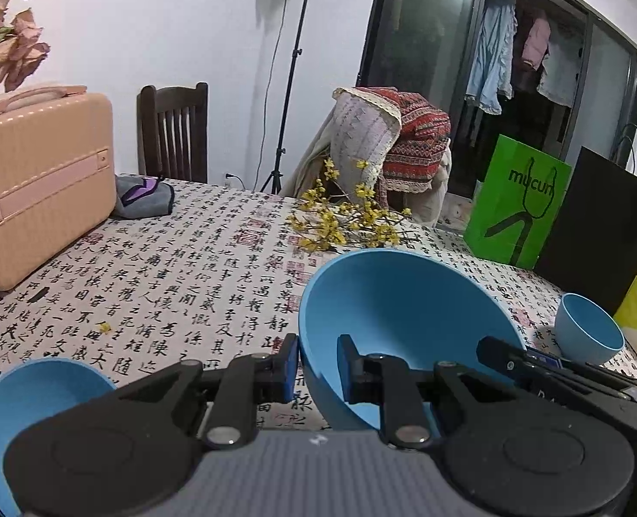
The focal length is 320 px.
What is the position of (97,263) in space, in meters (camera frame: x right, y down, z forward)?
(-0.340, 0.007, 0.412)

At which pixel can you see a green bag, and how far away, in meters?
(517, 199), 0.600 meters

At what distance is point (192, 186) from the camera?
0.741 meters

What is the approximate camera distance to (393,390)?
0.263 feet

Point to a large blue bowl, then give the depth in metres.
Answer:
(400, 311), 0.244 metres

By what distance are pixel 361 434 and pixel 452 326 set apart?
7.57 inches

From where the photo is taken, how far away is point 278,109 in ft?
5.590

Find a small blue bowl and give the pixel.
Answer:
(588, 331)

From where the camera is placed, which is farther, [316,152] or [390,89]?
[316,152]

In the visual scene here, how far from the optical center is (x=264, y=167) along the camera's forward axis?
6.246ft

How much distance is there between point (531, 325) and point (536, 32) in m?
2.829

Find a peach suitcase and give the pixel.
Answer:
(37, 178)

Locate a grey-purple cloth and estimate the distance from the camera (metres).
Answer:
(143, 194), 0.606 metres

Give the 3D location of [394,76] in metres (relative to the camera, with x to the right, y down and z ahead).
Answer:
(0.494, -1.195, 1.836)

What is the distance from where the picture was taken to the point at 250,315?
1.303ft

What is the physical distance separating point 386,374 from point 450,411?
23mm

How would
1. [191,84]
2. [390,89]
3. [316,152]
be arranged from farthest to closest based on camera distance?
[316,152], [390,89], [191,84]

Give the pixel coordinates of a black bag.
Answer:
(603, 233)

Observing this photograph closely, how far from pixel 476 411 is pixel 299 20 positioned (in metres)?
1.911

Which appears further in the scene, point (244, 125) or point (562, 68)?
point (562, 68)

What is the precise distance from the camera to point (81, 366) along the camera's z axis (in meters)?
0.192

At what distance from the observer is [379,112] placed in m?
1.057

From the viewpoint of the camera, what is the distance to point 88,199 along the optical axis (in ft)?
1.448
